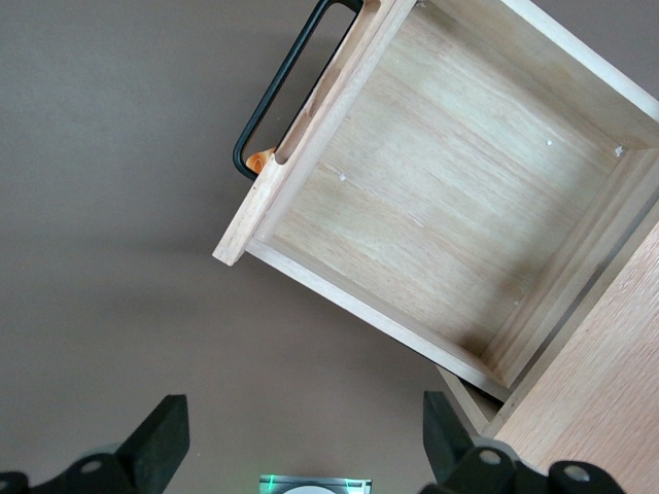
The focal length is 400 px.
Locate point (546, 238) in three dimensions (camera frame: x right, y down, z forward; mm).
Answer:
(225, -15, 419)

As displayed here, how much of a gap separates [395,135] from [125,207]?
0.415 meters

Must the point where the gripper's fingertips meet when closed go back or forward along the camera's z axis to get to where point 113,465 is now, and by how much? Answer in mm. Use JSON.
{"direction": "back", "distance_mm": 59}

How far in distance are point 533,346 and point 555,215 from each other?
14.1 centimetres

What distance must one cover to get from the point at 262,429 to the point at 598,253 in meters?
0.560

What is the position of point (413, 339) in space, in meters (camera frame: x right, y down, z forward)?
(0.073, 0.078, 0.360)

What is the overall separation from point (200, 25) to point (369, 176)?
1.141 ft

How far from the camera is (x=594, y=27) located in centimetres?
56.4

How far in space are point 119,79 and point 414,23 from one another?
409 mm

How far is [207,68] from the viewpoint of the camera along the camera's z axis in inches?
21.57

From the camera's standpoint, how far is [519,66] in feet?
1.236

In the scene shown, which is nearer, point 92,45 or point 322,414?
point 92,45

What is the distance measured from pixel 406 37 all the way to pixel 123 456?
1.267ft

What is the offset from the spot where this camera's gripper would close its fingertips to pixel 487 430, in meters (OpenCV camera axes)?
(0.143, 0.098, 0.172)

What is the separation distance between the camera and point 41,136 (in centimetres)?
55.4

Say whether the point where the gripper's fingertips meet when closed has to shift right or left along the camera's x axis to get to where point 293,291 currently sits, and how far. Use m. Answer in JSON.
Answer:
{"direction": "left", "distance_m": 0.047}

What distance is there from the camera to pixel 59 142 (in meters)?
0.556

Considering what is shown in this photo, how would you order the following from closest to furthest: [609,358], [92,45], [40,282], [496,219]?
[609,358] < [496,219] < [92,45] < [40,282]

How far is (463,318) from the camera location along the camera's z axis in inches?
16.93

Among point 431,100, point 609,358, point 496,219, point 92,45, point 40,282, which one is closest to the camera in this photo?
point 609,358

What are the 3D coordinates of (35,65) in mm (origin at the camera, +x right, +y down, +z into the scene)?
(-399, -252, 535)

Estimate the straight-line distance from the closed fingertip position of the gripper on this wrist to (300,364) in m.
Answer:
0.503

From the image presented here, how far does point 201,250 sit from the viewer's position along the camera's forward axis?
599 millimetres

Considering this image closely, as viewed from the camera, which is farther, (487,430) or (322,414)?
(322,414)

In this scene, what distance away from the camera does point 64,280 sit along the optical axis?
0.597 m

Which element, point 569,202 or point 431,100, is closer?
point 431,100

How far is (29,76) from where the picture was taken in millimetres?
537
